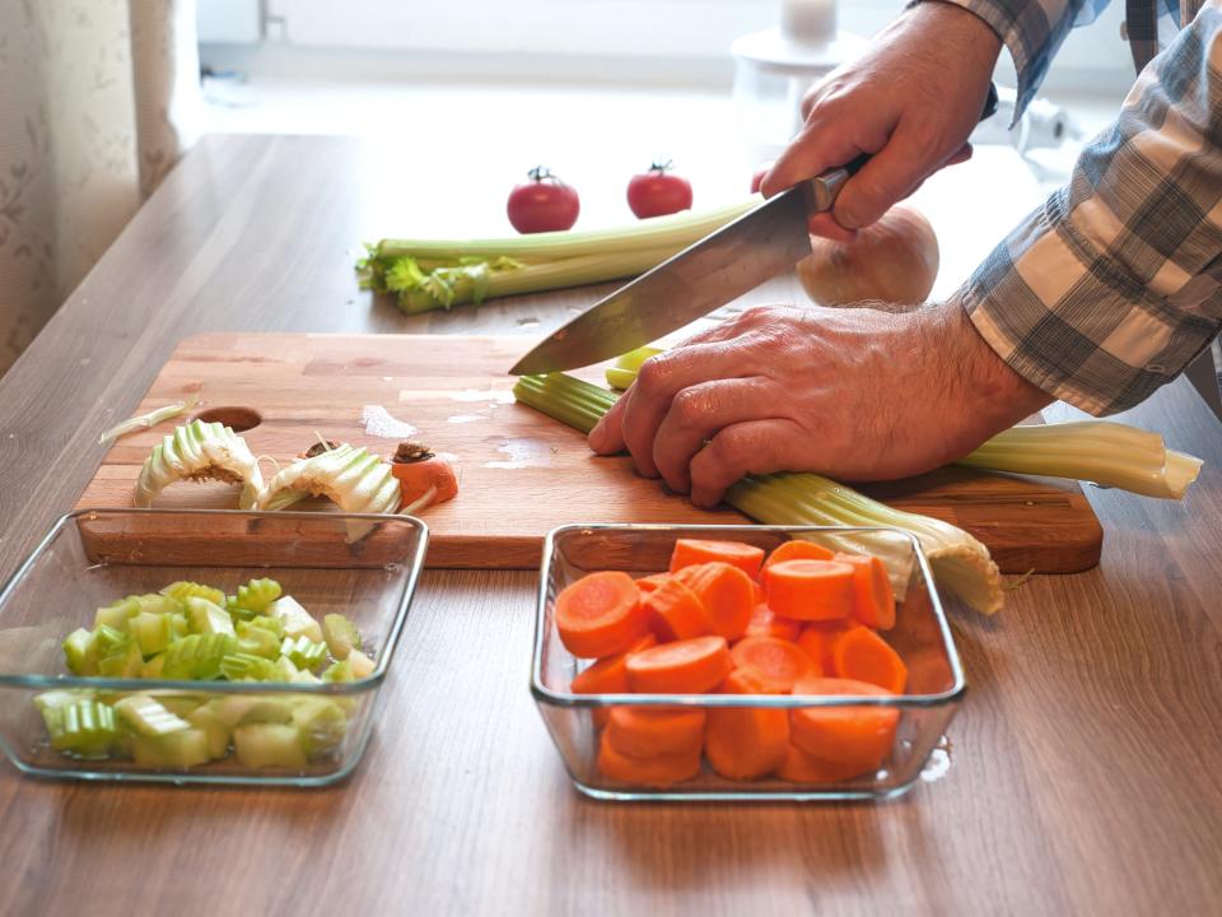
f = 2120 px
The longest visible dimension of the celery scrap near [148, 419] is 0.053m.
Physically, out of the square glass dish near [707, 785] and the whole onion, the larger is the square glass dish.
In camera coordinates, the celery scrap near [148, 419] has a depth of 1.045m.
